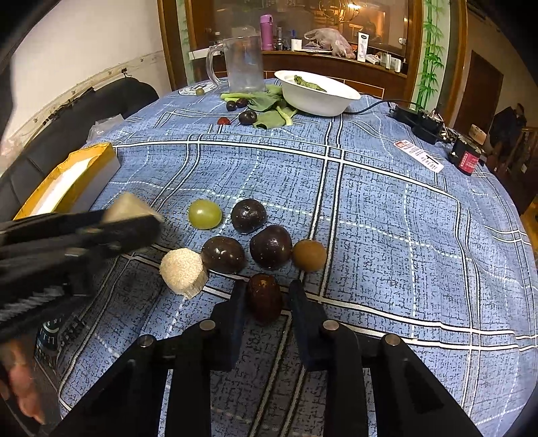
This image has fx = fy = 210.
The real width of the green grape is roughly 28 millimetres.
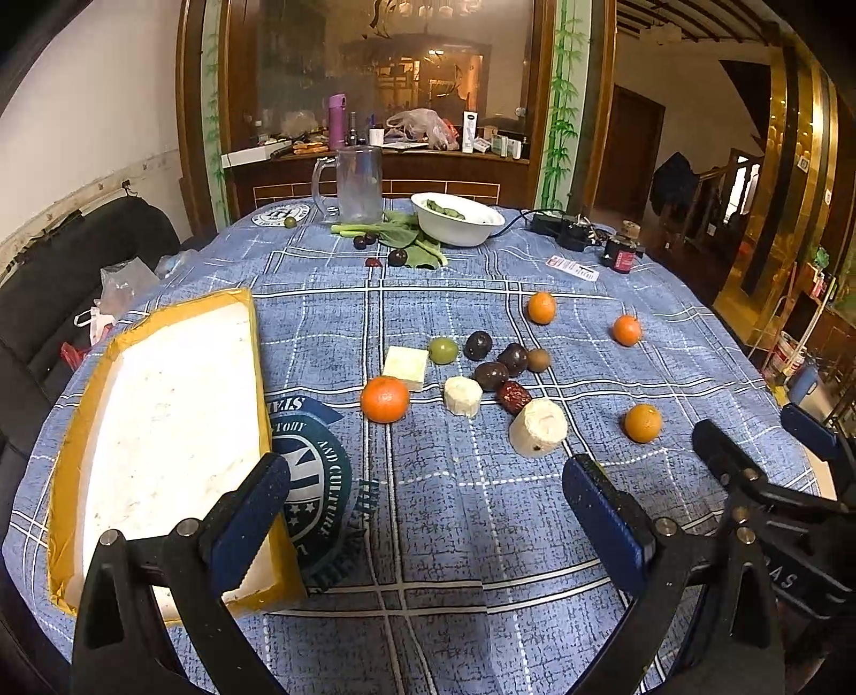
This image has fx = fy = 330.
The real width of the tangerine is roughly 35 millimetres.
